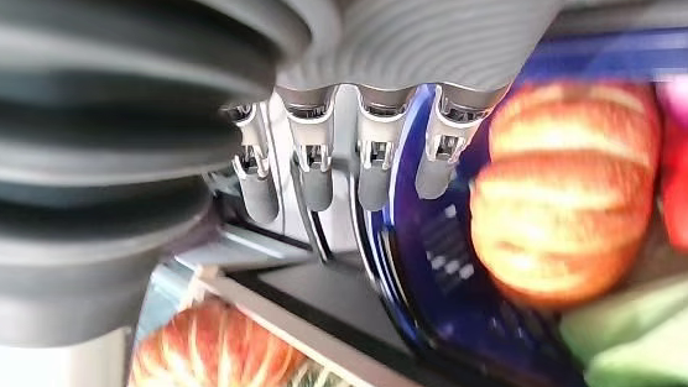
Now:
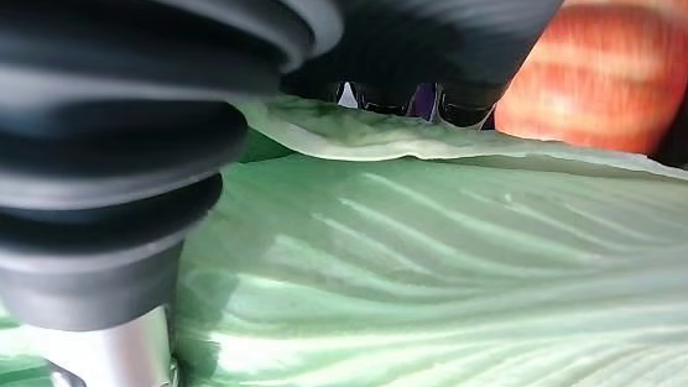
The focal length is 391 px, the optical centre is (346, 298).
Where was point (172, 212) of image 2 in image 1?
on the gripper
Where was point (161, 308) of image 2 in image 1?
on the gripper
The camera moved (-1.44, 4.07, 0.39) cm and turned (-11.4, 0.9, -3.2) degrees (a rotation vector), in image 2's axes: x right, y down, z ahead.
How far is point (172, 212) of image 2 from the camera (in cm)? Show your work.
Same point in image 1: it moves with the camera, so can't triangulate
Estimated depth ≈ 5.5 cm
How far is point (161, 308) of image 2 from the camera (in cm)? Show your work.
Same point in image 1: it moves with the camera, so can't triangulate
Estimated depth ≈ 7.3 cm
